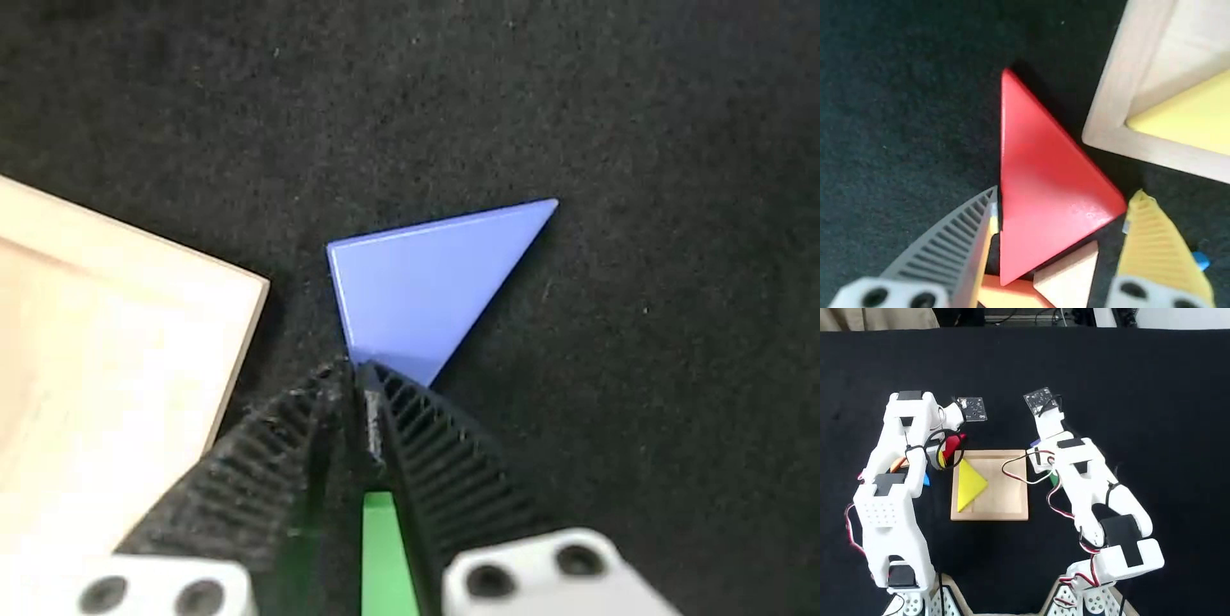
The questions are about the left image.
From where this photo was taken, how far away is the spot at pixel (x=529, y=403)? [centimetres]
Answer:
13.1 cm.
Determine the distance from the tray at (x=116, y=373) to the spot at pixel (x=179, y=372). [centimetres]
Answer:
1.3 cm.
How far away from the viewer does the tray at (x=116, y=373) sit? [centimetres]
Answer:
12.6 cm.
